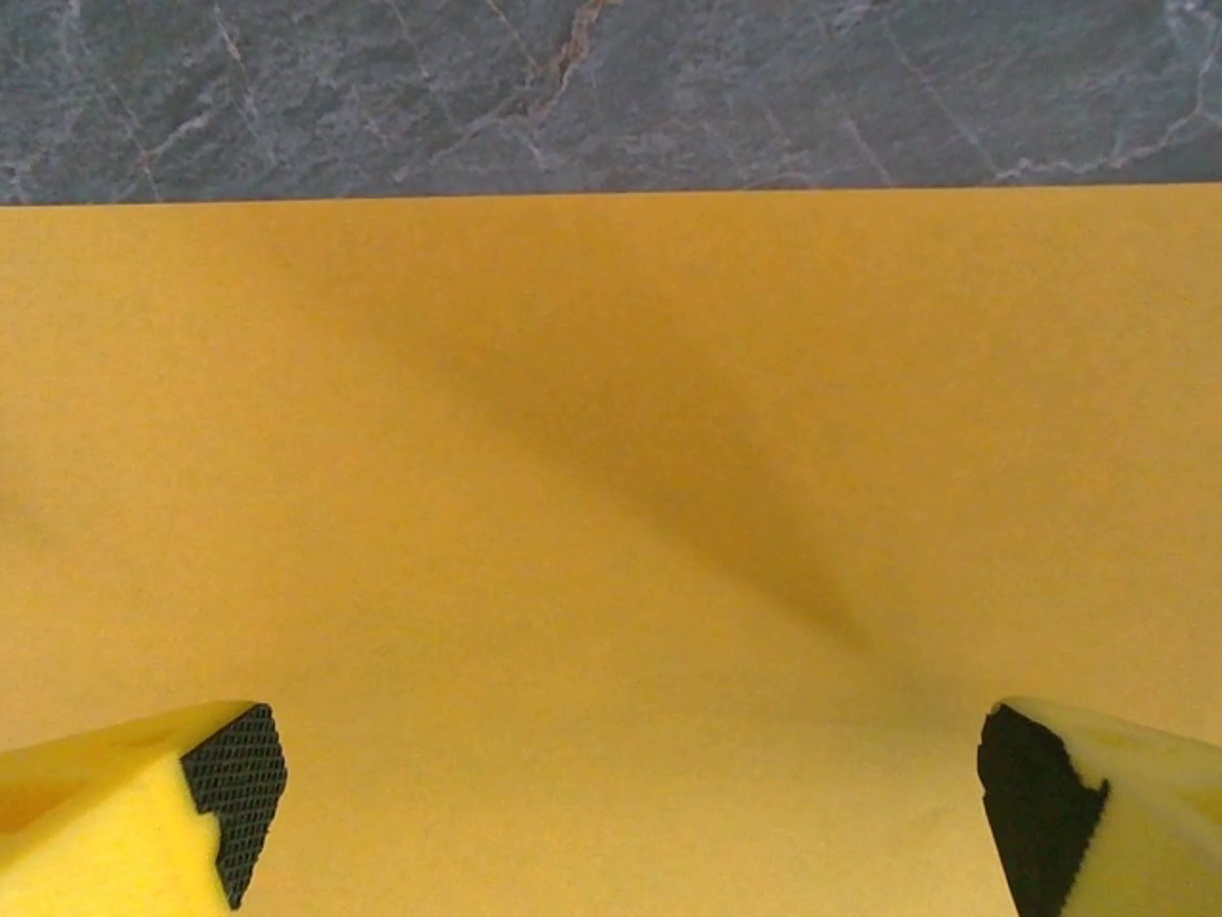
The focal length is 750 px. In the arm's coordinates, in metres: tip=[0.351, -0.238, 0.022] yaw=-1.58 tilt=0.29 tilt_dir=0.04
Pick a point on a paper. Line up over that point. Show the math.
Paper: at (631, 535)
Where the gripper would land: (613, 705)
Gap right in the image ≈ 0.003 m
Gap up in the image ≈ 0.024 m
Image right, in the arm's axes = (cos(yaw), sin(yaw)) = (cos(-1.58), sin(-1.58)) = (-0.009, -1.000)
Image up, in the arm's axes = (-sin(yaw), cos(yaw)) = (1.000, -0.009)
Move = gap right × image right + gap up × image up = 0.003 × (-0.009, -1.000) + 0.024 × (1.000, -0.009) = (0.024, -0.003) m
New position = tip + move = (0.351, -0.238) + (0.024, -0.003) = (0.375, -0.241) m
Length of the move = √(0.024² + (-0.003)²) = 0.024 m
Lined up before the move (within 0.02 m)? 0.024 ≥ 0.02, so no
